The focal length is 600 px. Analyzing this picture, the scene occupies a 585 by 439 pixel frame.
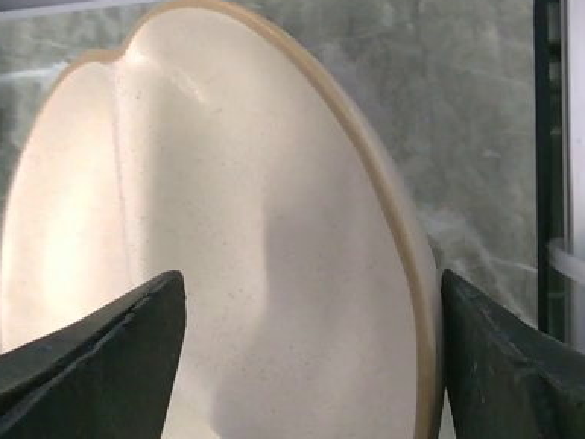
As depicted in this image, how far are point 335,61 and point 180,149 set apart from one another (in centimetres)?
10.7

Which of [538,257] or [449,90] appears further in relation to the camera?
[449,90]

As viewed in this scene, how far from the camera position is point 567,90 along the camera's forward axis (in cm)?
22.0

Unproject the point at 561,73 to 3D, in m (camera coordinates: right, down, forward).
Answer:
(0.105, -0.057, 0.225)

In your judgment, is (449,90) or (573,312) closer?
(573,312)

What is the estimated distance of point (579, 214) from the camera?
210 mm

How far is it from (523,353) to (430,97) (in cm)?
16.5

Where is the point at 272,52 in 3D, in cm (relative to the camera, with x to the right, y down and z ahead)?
(-0.4, -3.9, 13.9)

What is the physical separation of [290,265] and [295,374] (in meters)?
0.03

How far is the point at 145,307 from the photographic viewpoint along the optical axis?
4.82 inches

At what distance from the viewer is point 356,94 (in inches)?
9.84

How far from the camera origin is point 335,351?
0.14 m

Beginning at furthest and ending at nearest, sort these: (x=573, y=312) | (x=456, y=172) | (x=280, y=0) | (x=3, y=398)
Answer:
1. (x=280, y=0)
2. (x=456, y=172)
3. (x=573, y=312)
4. (x=3, y=398)

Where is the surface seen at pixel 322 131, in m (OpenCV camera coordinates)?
(0.007, -0.020, 0.134)

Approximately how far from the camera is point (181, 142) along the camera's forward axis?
6.85 inches

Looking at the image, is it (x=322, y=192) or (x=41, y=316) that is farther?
(x=41, y=316)

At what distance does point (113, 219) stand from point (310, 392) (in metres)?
0.09

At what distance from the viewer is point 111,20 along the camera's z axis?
0.986ft

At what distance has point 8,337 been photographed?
22.8cm

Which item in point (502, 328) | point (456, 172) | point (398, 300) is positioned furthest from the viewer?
point (456, 172)

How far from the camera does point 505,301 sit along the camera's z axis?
0.22 metres

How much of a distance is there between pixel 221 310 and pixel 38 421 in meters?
0.09

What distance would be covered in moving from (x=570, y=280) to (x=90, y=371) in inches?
6.83
